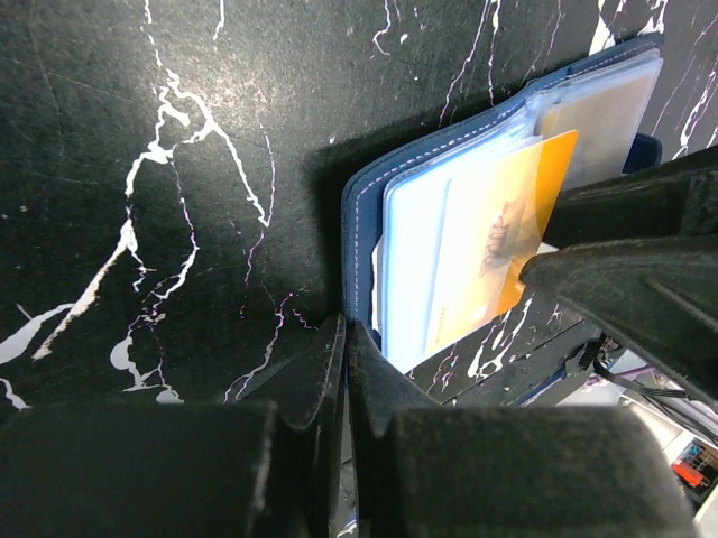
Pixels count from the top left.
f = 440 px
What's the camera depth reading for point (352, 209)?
approximately 11 centimetres
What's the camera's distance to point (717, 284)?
approximately 13 centimetres
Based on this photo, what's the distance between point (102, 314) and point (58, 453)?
approximately 7 centimetres
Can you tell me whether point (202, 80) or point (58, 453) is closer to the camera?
point (58, 453)
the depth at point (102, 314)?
approximately 10 centimetres
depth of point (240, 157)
approximately 10 centimetres
